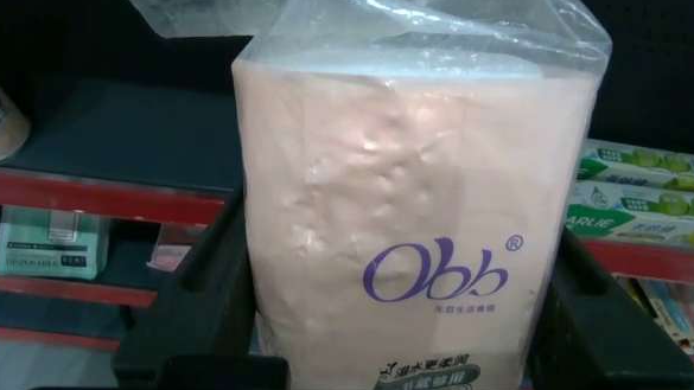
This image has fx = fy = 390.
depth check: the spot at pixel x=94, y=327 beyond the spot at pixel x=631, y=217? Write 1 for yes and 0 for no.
1
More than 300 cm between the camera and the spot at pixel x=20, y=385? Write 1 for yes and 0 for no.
0
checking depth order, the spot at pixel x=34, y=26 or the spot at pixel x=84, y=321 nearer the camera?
The spot at pixel x=34, y=26.
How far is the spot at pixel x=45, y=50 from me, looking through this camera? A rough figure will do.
Around 44 cm.
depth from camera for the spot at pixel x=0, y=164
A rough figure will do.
Around 39 cm.
